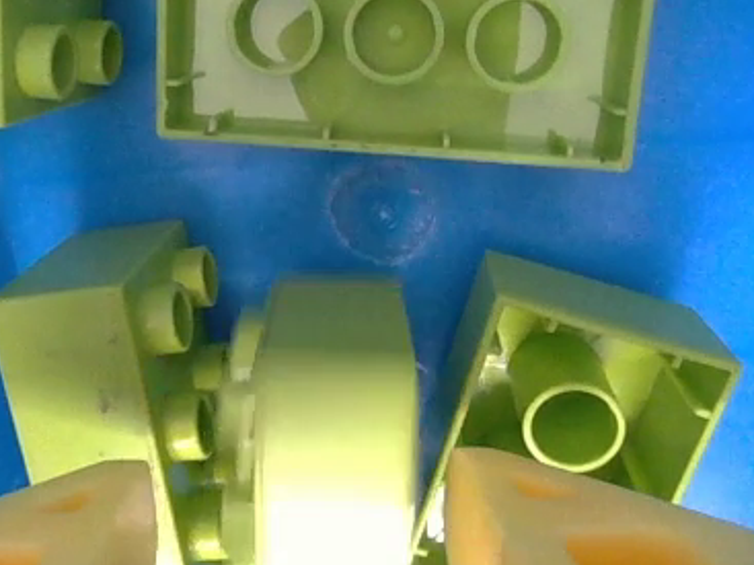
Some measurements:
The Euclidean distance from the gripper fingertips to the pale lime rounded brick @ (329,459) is 0.5 centimetres.
